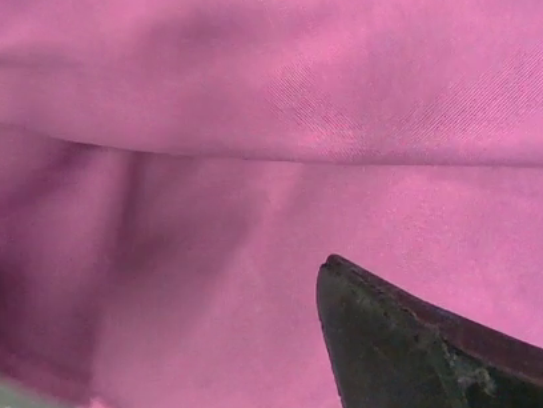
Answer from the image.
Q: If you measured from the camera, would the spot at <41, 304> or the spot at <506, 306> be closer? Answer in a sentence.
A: That would be the spot at <41, 304>.
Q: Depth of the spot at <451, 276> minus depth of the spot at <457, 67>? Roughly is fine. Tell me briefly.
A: Just about 0.04 m.
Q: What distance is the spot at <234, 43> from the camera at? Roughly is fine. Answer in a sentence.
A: It's roughly 0.15 m from the lens.
